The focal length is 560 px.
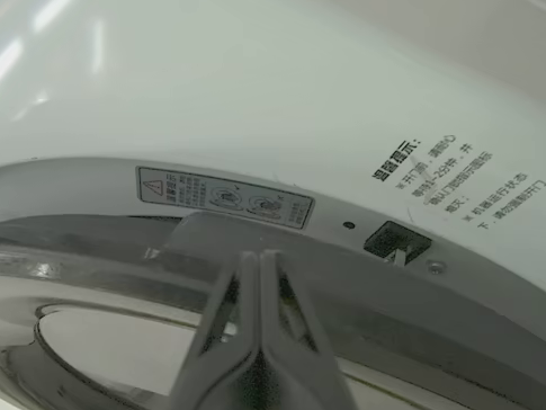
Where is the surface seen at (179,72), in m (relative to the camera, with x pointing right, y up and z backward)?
(-0.027, 0.038, -0.154)

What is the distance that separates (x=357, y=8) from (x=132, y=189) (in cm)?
10.2

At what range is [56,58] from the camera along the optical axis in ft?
0.53

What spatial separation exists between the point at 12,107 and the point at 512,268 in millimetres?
175

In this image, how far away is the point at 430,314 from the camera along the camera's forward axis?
0.17 m

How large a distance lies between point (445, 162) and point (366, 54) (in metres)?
0.04

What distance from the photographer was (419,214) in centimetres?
17.0

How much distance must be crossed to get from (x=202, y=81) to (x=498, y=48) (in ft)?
0.25

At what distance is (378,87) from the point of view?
0.14 meters

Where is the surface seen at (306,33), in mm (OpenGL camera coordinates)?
(8, 42, -132)

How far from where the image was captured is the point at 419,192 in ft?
0.55

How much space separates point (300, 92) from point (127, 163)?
0.07 m

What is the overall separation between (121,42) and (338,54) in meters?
0.06

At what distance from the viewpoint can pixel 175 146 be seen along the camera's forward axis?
17.9 centimetres

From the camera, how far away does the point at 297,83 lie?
146 mm

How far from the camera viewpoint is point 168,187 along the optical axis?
7.29 inches

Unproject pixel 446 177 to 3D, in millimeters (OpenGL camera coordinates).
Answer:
(49, 8, -160)

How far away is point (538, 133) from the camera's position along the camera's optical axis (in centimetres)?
14.0
